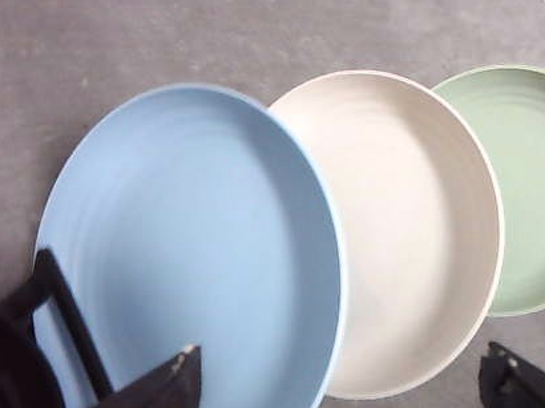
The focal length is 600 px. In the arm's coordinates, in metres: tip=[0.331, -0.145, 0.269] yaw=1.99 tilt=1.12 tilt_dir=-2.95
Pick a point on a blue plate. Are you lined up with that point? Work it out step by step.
Blue plate: pixel (194, 277)
Where the gripper would land if it went straight down: below the image
Error right in the image ≈ -0.015 m
Error up in the image ≈ 0.136 m
Image right, in the arm's axes = (cos(yaw), sin(yaw)) = (cos(1.99), sin(1.99)) = (-0.407, 0.913)
Image up, in the arm's axes = (-sin(yaw), cos(yaw)) = (-0.913, -0.407)
Move = error right × image right + error up × image up = -0.015 × (-0.407, 0.913) + 0.136 × (-0.913, -0.407) = (-0.118, -0.069) m
New position = tip + move = (0.331, -0.145) + (-0.118, -0.069) = (0.213, -0.214) m
Distance to move = √((-0.118)² + (-0.069)²) = 0.137 m
Lined up (within 0.02 m)? 0.137 ≥ 0.02, so no
